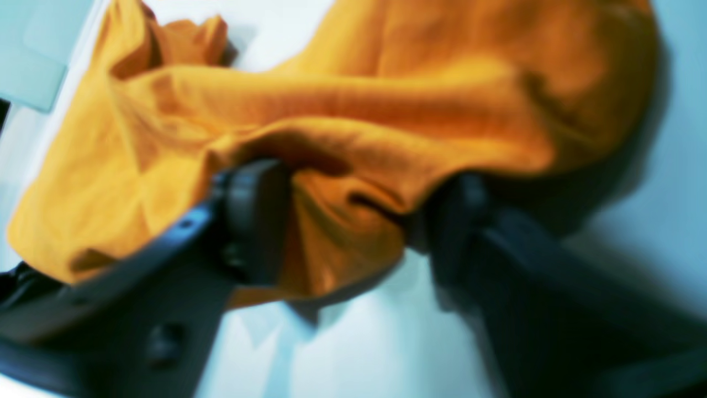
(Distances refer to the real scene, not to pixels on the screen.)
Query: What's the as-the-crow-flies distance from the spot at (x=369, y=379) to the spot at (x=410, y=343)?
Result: 1 in.
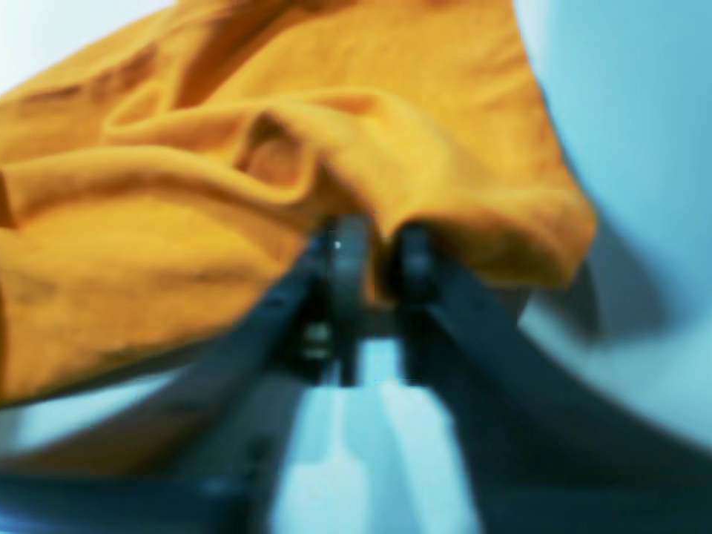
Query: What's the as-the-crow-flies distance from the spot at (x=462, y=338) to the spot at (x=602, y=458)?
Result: 1 in.
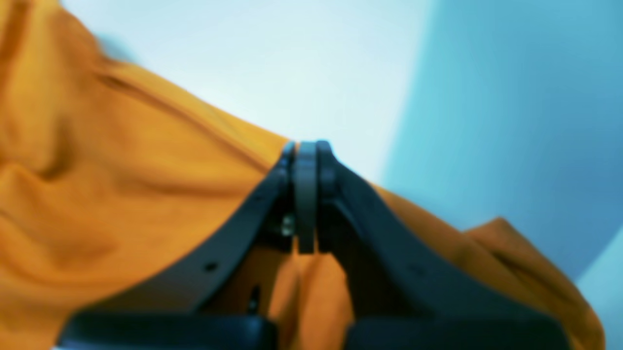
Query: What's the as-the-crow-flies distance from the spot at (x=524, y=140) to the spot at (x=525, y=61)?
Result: 2 in.
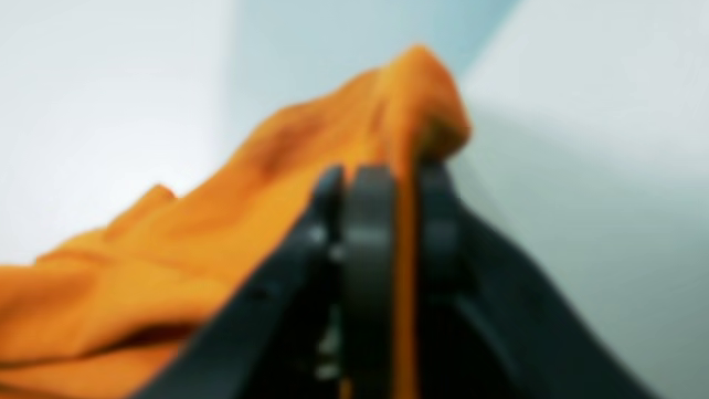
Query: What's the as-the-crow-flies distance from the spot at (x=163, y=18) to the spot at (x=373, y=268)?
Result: 9 in.
